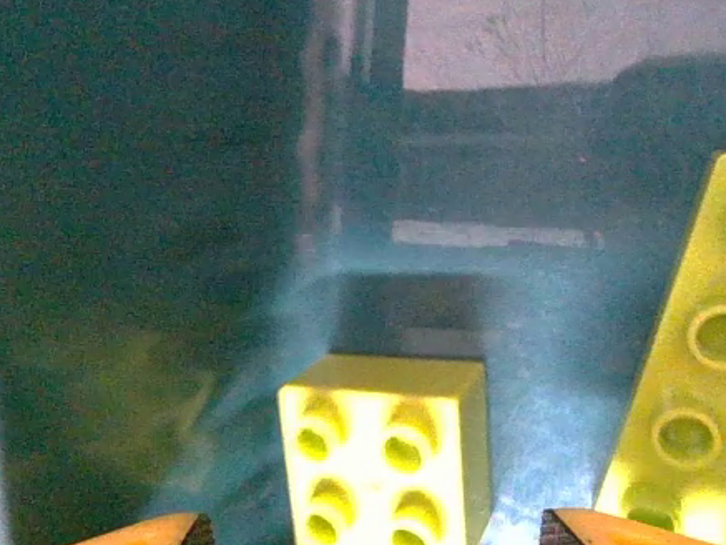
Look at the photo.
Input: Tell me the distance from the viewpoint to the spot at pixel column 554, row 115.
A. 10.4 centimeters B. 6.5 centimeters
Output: A.
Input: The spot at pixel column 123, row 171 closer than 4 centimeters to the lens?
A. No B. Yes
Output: A.
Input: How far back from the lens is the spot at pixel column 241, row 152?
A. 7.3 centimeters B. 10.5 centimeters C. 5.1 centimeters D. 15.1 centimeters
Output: B.
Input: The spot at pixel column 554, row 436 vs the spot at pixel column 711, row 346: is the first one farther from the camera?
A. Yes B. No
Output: A.
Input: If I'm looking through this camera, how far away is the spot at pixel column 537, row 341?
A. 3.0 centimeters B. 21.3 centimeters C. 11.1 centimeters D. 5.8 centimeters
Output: C.
